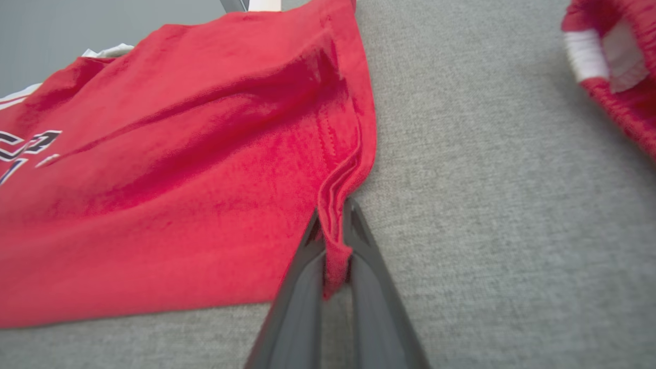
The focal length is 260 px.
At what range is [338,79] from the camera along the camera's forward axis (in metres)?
0.125

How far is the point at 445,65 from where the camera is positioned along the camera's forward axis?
13.0 centimetres

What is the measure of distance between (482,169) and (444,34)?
0.310ft

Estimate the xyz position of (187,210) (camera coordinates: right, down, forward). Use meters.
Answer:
(-0.058, 0.011, 0.108)

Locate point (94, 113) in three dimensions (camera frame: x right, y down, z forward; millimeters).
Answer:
(-162, -50, 177)

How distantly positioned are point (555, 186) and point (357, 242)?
71 mm

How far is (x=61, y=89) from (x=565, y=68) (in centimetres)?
34.8

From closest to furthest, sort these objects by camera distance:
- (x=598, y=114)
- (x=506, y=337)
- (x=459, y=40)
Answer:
(x=506, y=337)
(x=598, y=114)
(x=459, y=40)

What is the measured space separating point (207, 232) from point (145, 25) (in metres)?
0.706

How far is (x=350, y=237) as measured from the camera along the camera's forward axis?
7.9 centimetres

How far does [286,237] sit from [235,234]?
0.021 meters

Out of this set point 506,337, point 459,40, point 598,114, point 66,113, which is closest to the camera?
point 506,337

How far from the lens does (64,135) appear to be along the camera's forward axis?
0.170 metres

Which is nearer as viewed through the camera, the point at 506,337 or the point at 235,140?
the point at 506,337

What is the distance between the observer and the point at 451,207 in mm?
90

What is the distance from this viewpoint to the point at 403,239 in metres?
0.088

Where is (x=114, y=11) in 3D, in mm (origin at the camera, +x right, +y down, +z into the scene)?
(-465, -377, 549)

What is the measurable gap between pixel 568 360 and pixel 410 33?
162 millimetres

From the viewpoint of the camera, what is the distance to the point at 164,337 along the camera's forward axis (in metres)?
0.088

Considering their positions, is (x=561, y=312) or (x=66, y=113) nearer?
(x=561, y=312)

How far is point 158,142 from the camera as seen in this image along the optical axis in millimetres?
114

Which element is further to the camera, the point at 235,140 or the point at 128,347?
the point at 235,140

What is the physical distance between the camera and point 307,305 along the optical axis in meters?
0.063
